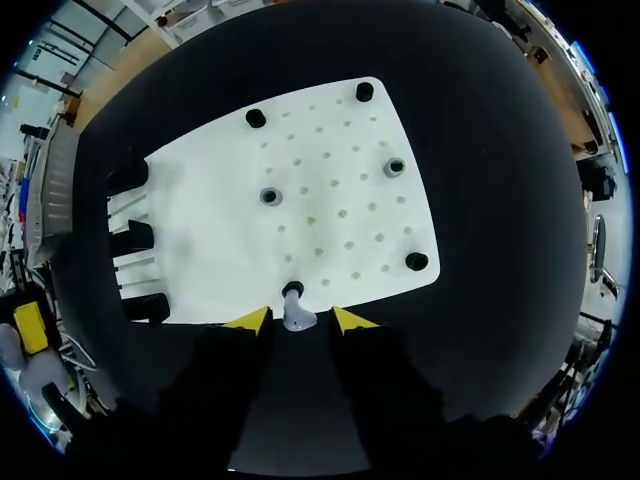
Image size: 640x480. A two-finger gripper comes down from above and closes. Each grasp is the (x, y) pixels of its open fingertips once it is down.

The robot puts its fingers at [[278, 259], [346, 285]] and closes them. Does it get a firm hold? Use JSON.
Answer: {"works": false, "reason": "misses"}

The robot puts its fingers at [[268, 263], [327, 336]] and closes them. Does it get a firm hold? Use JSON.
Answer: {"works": true}

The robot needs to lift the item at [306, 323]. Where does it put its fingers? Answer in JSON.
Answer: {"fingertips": [[278, 317], [322, 282]]}

